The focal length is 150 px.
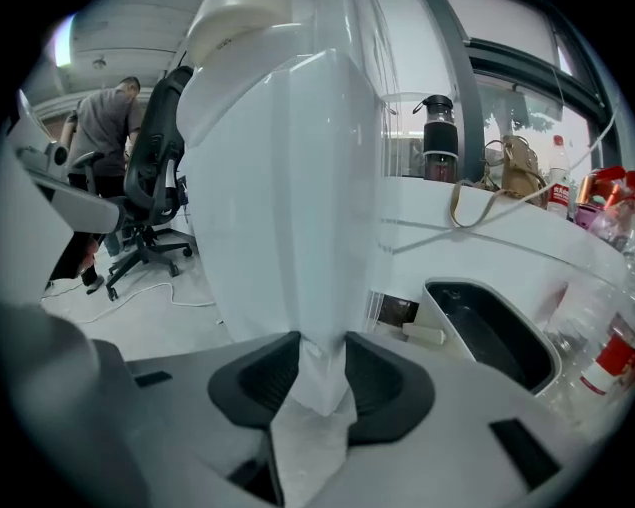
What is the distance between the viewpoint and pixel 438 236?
26.9 centimetres

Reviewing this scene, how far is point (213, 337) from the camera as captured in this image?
1.111 feet

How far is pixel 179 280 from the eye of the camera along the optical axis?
0.62 metres

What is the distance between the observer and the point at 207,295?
0.52m

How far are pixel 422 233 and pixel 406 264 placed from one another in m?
0.08

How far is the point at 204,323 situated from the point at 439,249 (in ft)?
2.17

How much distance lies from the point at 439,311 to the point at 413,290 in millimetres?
167

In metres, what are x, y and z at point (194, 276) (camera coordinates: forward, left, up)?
(0.661, 0.646, -0.116)

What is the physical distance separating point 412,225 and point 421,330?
8.31 inches

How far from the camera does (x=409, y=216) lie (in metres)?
0.29

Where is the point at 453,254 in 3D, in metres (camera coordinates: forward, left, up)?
(0.258, -0.289, 0.000)

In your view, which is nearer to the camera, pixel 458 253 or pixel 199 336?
pixel 458 253

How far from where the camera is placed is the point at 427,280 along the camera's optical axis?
10.19 inches

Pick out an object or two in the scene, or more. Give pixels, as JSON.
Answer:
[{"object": "flask", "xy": [437, 122]}, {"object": "black bin", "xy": [486, 327]}]

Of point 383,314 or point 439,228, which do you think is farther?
point 383,314

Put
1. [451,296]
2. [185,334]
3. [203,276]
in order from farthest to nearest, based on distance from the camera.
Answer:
[203,276] > [185,334] > [451,296]

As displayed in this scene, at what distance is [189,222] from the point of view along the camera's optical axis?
1129mm

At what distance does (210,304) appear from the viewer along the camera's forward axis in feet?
1.53
